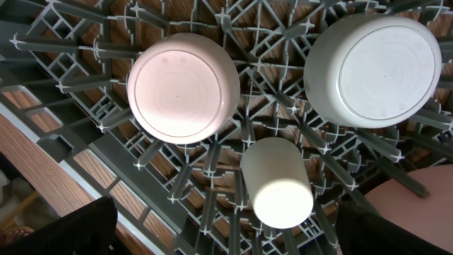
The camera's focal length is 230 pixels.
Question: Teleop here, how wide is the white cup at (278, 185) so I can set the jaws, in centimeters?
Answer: About 6.0 centimeters across.

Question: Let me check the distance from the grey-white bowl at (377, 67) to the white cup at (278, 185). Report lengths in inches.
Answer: They're about 5.3 inches apart.

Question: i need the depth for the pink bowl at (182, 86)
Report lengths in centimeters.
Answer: Estimated at 20.7 centimeters.

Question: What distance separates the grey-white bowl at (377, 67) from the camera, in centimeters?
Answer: I'd estimate 19.9 centimeters.

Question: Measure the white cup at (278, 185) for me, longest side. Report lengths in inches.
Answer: That's around 4.0 inches.

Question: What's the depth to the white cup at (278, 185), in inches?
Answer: I'd estimate 8.2 inches.

